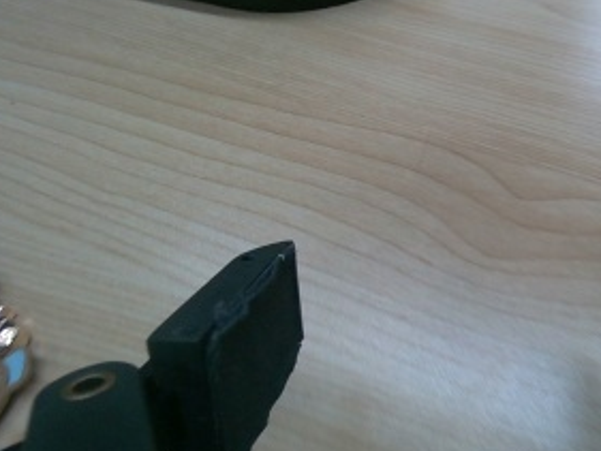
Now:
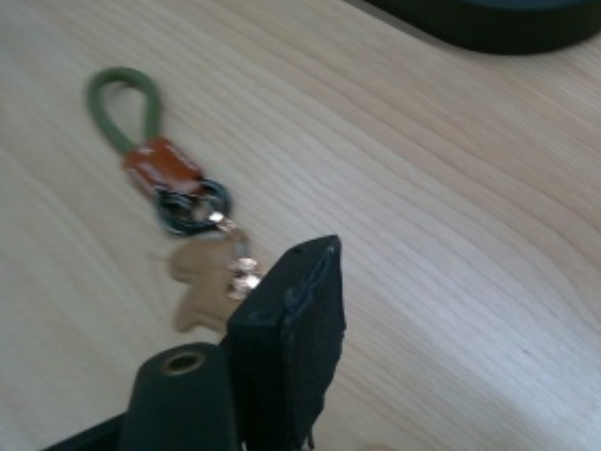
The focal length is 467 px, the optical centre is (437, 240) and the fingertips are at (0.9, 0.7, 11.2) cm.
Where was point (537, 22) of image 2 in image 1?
out of view
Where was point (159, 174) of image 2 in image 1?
out of view
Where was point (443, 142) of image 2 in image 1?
[258, 108]
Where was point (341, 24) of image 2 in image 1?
[117, 19]
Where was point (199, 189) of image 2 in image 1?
out of view
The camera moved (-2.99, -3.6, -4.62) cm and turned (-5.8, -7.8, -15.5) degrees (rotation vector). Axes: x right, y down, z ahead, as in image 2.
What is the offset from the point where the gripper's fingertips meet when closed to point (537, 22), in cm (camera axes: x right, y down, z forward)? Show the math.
Match in image 1: out of view, so can't triangulate
Depth by eye: about 23.8 cm
Right of the camera = (x - centre x) * depth / focal length = (537 - 437) * 23.8 / 467 = 5.1 cm
Down from the camera = (y - centre y) * depth / focal length = (22 - 240) * 23.8 / 467 = -11.1 cm
From the fingertips = (right, down, depth) - fingertips = (5.1, -11.1, 23.8) - (0.9, 0.7, 11.2) = (4.2, -11.8, 12.6) cm
Would the fingertips close on that exact spot? no
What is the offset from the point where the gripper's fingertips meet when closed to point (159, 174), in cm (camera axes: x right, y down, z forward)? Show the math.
Match in image 1: out of view, so can't triangulate
Depth by eye: about 21.3 cm
Right of the camera: about -12.8 cm
Down from the camera: about -3.1 cm
From the fingertips = (right, down, depth) - fingertips = (-12.8, -3.1, 21.3) - (0.9, 0.7, 11.2) = (-13.7, -3.8, 10.1) cm
Would the fingertips close on that exact spot? no
